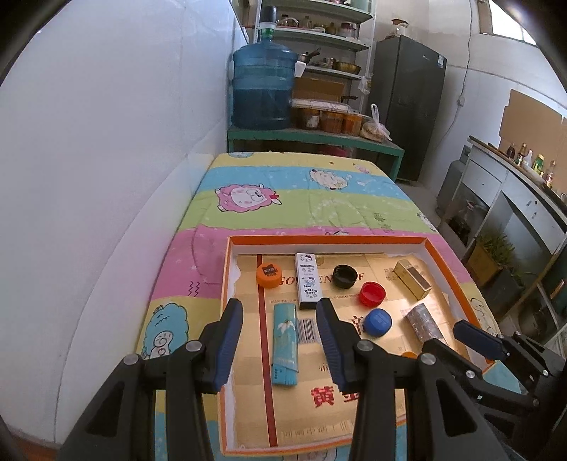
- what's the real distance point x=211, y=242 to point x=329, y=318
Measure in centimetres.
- Roughly 23.2 centimeters.
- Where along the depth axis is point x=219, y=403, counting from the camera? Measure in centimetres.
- Looks like 12.3 centimeters.
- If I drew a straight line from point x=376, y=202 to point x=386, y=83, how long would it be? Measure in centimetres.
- Estimated: 175.6 centimeters.
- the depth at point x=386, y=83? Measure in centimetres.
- Looks like 132.3 centimeters.
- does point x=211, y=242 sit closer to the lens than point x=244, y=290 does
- No.
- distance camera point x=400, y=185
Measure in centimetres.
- Looks like 183.4 centimeters.
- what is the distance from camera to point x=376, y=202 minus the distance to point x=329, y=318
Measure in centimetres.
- Point x=376, y=202 is 32.3 centimeters farther back.
